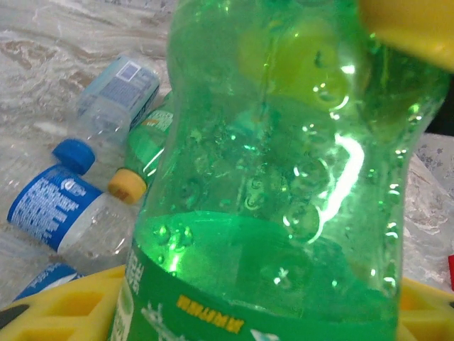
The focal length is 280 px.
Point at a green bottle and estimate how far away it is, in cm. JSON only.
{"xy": [131, 180], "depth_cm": 24.2}
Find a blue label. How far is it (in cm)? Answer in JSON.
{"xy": [51, 202], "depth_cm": 19.4}
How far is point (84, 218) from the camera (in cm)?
19.9
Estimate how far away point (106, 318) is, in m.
0.060
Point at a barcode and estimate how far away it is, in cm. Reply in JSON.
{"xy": [130, 70], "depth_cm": 29.8}
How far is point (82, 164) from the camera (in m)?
0.240
